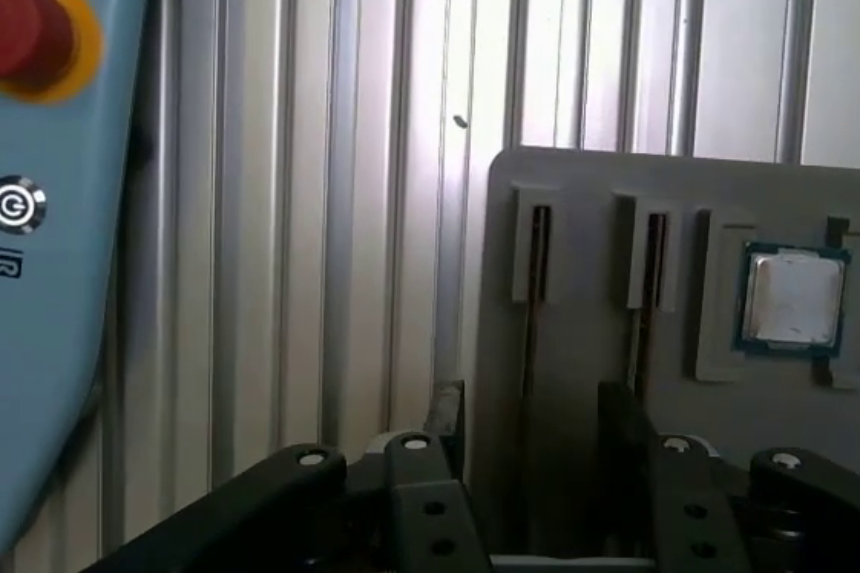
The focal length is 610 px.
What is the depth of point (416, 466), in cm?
10.4
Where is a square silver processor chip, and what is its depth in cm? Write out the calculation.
Location: (791, 307)
Endpoints: (788, 344), (799, 250)
Size in the image = √((799 - 788)² + (344 - 250)²) = 95 px
Real size ≈ 3.2 cm
Distance from the camera = focal length × real size / size in the image = 610 × 3.2 / 95 = 20.5 cm
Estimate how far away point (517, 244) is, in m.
0.19
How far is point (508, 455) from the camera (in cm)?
21.1
